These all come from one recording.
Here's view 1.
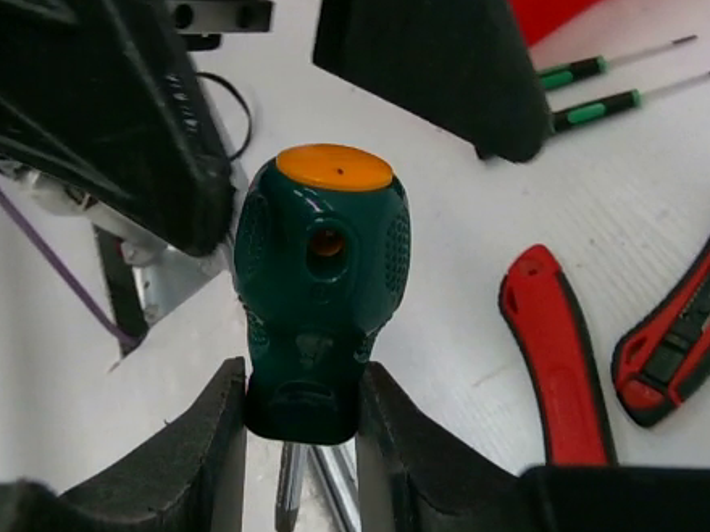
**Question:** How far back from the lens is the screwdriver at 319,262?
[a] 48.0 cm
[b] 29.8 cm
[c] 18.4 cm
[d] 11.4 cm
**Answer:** [d] 11.4 cm

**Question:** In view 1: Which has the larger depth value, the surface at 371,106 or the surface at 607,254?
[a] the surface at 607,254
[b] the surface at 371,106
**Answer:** [b] the surface at 371,106

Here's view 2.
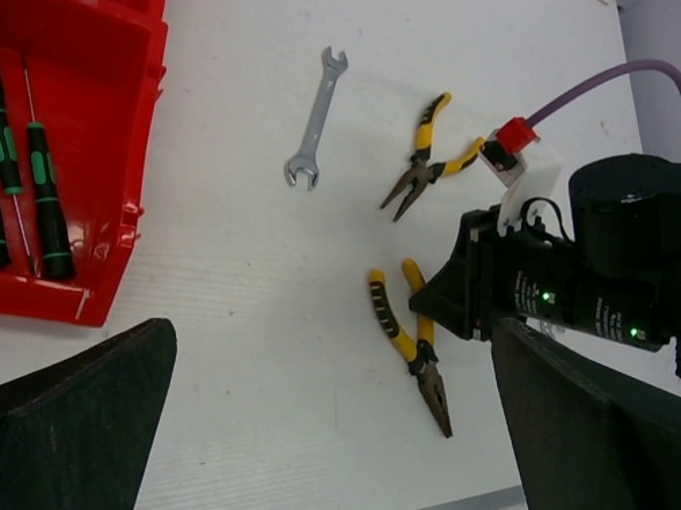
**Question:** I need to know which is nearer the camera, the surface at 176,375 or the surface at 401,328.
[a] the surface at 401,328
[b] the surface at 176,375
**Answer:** [b] the surface at 176,375

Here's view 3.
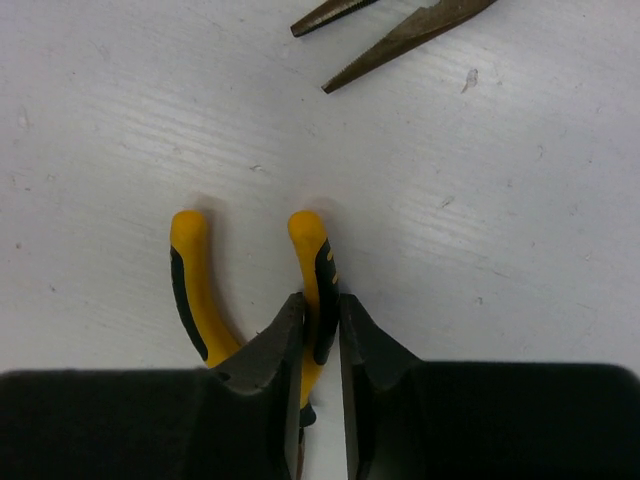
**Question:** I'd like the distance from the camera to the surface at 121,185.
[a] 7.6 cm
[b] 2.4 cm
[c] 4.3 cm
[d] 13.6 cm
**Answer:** [d] 13.6 cm

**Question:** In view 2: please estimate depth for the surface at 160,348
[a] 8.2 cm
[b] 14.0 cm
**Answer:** [b] 14.0 cm

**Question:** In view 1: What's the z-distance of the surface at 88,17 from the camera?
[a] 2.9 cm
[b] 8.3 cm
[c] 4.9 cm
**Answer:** [b] 8.3 cm

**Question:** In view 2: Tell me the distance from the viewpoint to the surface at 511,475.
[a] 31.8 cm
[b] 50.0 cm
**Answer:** [b] 50.0 cm

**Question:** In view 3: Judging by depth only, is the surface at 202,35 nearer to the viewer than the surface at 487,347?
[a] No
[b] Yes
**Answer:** [b] Yes

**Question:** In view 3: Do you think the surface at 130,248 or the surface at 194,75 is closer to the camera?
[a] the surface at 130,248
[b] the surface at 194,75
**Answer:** [b] the surface at 194,75

